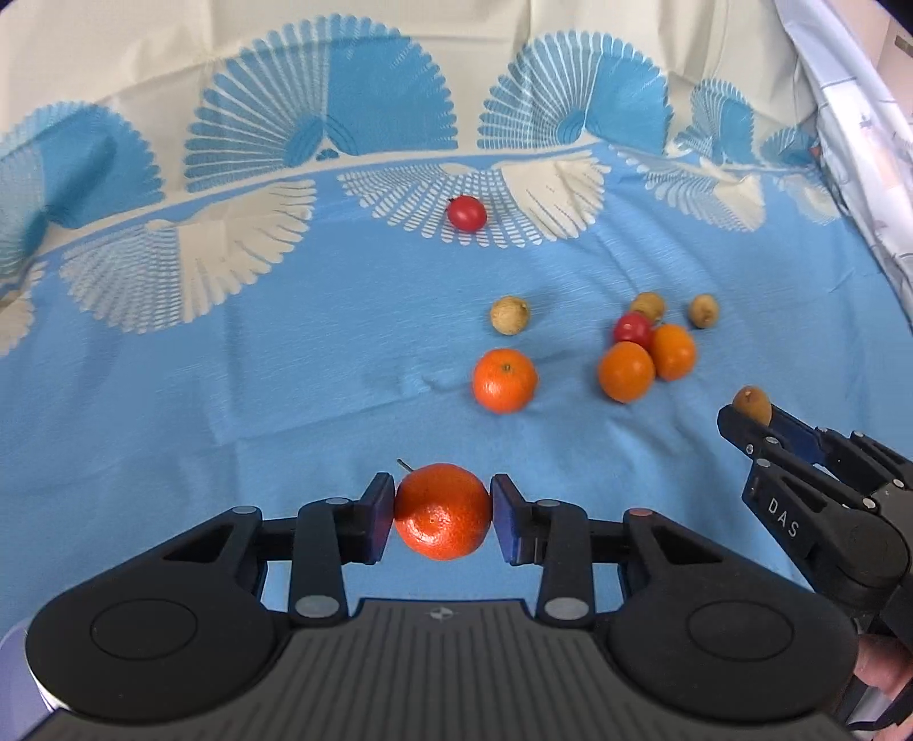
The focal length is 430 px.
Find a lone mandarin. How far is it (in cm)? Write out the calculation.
Pixel: (504, 379)
Opposite edges: (494, 412), (514, 349)
Size in the image = sqrt((514 - 494)**2 + (412 - 349)**2) = 66 px
True size ~ 3.7 cm
Distance from the camera = focal length * true size / size in the image = 430 * 3.7 / 66 = 24.1 cm
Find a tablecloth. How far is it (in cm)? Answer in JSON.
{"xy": [229, 399], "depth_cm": 24.1}
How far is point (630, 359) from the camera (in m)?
0.243
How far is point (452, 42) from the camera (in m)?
0.313
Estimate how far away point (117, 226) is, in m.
0.291
